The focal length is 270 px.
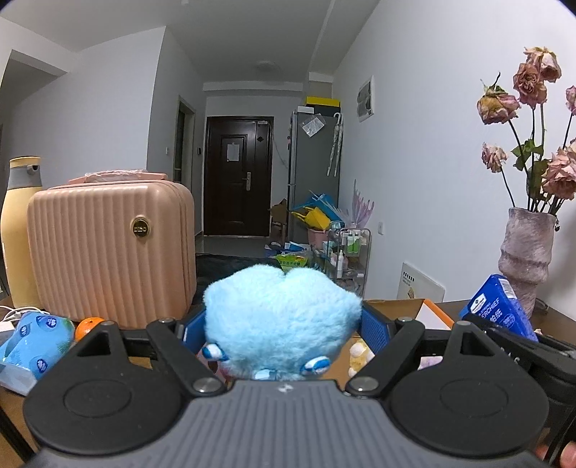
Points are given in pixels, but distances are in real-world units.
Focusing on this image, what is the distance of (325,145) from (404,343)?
298.6 cm

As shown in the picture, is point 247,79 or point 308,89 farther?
point 247,79

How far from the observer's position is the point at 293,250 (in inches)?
112.25

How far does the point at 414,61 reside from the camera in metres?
1.16

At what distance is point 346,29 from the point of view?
2000mm

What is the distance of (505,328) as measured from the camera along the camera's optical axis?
142 mm

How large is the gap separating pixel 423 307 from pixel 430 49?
4.392 feet

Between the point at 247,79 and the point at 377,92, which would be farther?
the point at 247,79

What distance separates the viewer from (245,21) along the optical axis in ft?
6.89

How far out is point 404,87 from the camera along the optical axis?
1.33 m

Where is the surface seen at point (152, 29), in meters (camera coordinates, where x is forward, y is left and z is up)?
(1.941, 1.442, 2.264)

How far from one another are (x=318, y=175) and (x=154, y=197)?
2719mm

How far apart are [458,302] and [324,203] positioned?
2.02 metres

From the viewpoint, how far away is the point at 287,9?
1.88 meters

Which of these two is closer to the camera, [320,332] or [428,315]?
[320,332]

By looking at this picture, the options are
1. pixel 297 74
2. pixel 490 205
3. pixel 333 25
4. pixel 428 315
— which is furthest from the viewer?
pixel 297 74

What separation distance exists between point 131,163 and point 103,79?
3.675ft

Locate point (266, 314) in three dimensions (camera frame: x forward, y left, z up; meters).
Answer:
(0.110, 0.008, -0.031)

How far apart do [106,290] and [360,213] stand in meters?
2.11

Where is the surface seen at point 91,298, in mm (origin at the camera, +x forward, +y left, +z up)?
(337, 309, -93)

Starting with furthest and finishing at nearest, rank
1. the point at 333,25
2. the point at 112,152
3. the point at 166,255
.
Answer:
the point at 112,152
the point at 333,25
the point at 166,255

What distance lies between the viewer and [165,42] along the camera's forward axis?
2.07 m

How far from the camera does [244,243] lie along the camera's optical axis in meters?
4.43
